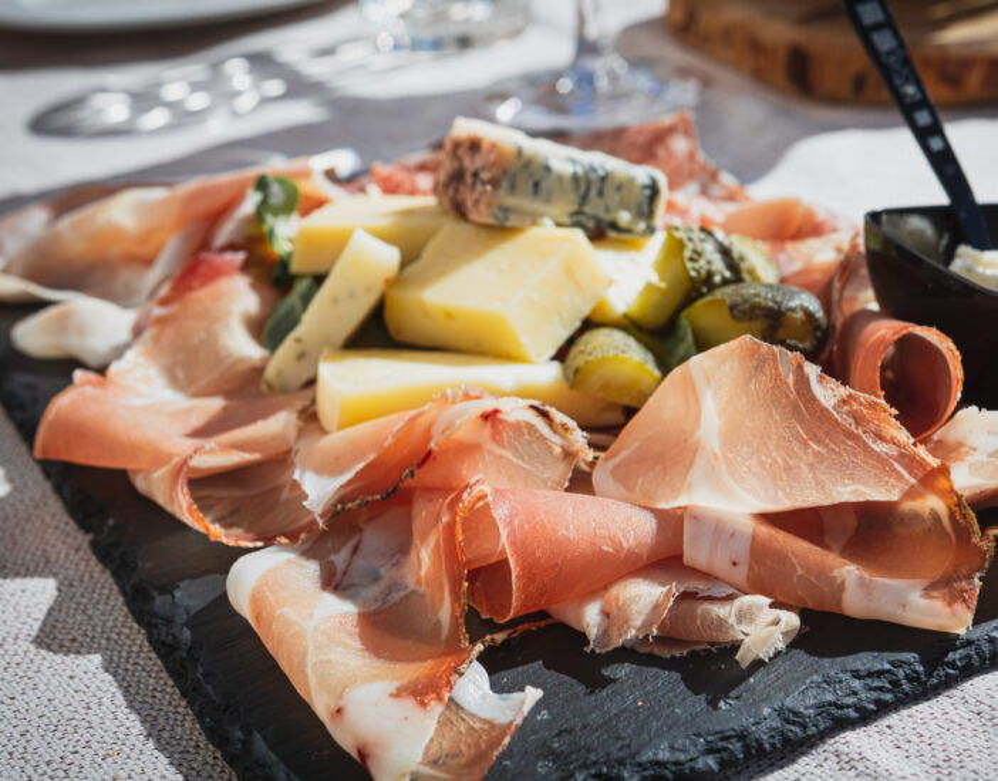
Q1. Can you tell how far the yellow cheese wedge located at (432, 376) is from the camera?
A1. 20.3 in

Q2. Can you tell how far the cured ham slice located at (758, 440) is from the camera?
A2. 18.5 in

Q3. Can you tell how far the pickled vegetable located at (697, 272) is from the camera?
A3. 21.1 in

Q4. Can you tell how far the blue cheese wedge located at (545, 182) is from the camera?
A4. 21.8 in

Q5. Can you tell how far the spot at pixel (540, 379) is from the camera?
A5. 20.5 in

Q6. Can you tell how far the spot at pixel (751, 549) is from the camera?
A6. 17.8 in

